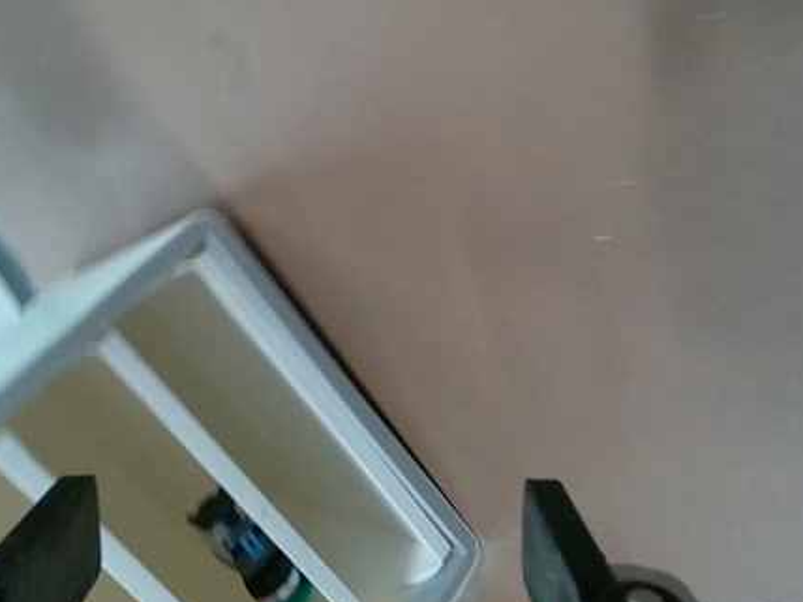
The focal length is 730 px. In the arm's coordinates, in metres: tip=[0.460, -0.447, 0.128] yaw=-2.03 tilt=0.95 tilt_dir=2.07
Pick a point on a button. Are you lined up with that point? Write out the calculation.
Button: at (257, 565)
Spot straight below the gripper: (581, 193)
Gap right in the picture ~ -0.087 m
Gap up in the picture ~ -0.255 m
Picture right, in the arm's axes = (cos(yaw), sin(yaw)) = (cos(-2.03), sin(-2.03)) = (-0.443, -0.896)
Picture up, in the arm's axes = (-sin(yaw), cos(yaw)) = (0.896, -0.443)
Move = gap right * picture right + gap up * picture up = -0.087 * (-0.443, -0.896) + (-0.255) * (0.896, -0.443) = (-0.190, 0.191) m
New position = tip + move = (0.460, -0.447) + (-0.190, 0.191) = (0.270, -0.256) m
Length of the move = sqrt((-0.190)**2 + 0.191**2) = 0.269 m
Lined up (within 0.02 m)? 0.269 >= 0.02, so no
